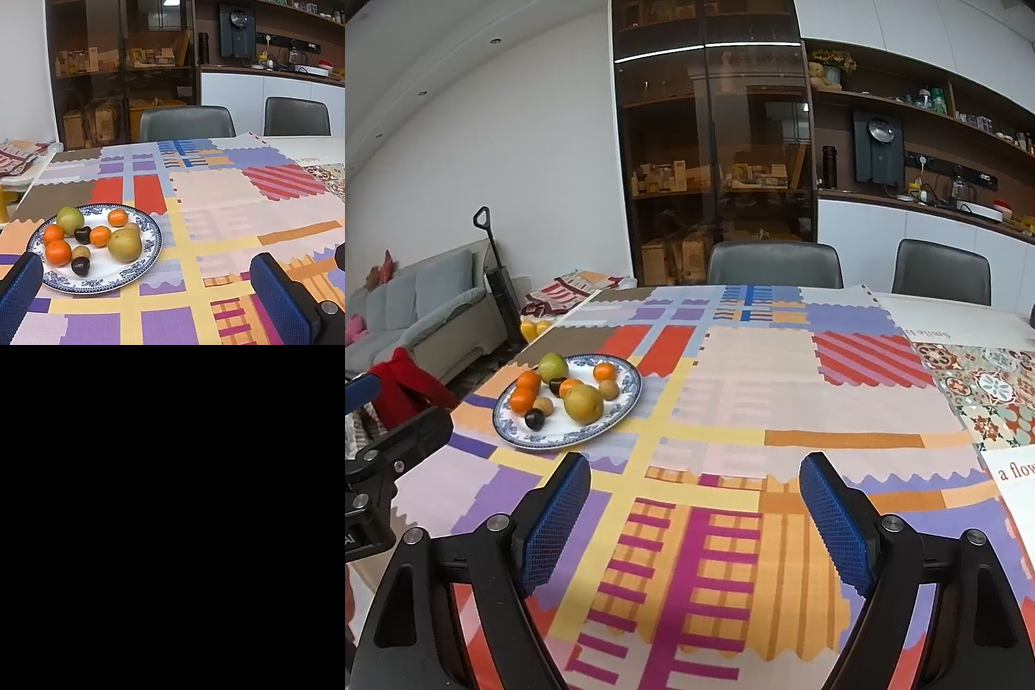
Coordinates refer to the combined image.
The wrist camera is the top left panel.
Is the yellow-green pear at [125, 245] small enough across to fit a 30 mm opening? Answer yes or no.
Answer: no
which of the green apple at [69, 219] and the yellow-green pear at [125, 245] does the camera see from farther away
Answer: the green apple
